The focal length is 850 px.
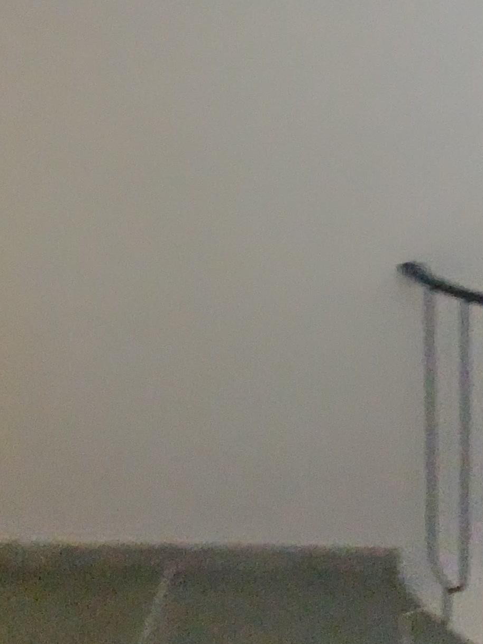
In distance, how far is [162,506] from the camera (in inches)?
103

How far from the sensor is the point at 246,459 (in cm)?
252

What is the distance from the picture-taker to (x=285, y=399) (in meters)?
2.44

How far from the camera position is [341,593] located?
2.42 meters

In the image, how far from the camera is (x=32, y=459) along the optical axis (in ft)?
8.62

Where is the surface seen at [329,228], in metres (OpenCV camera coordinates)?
(0.24, -0.25, 2.28)

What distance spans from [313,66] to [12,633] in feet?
5.56

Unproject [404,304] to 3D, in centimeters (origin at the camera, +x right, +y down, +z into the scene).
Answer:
(45, -5, 231)

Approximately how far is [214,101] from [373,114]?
0.42m

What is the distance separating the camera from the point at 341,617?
2321mm

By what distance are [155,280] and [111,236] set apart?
173 millimetres

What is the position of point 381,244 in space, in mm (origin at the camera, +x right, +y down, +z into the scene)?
(378, -208, 2272)

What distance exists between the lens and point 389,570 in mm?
2532

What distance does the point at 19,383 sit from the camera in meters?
2.56

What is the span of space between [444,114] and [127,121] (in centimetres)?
85

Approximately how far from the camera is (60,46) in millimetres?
2232

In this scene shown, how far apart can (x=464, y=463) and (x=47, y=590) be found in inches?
48.9

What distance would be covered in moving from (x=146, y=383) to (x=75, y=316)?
0.28 metres
